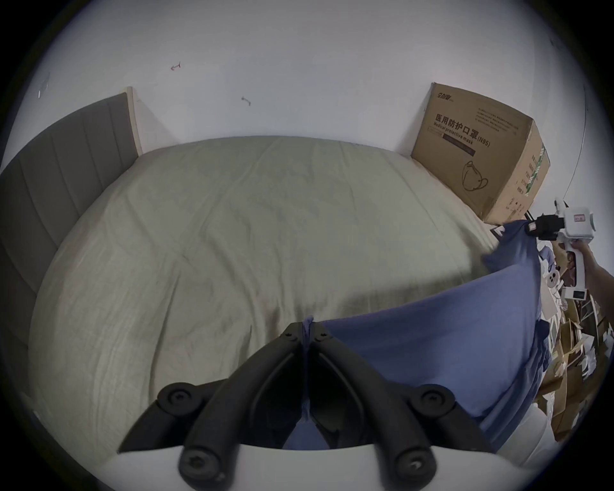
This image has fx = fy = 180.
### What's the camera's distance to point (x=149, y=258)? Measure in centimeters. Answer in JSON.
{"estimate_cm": 21.8}

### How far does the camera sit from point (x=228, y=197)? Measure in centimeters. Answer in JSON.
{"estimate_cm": 34.5}

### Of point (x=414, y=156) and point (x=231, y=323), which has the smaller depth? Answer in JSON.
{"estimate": "point (x=231, y=323)"}

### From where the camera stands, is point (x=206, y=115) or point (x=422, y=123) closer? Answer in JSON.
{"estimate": "point (x=206, y=115)"}

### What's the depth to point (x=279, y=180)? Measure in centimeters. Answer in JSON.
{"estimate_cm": 41.1}

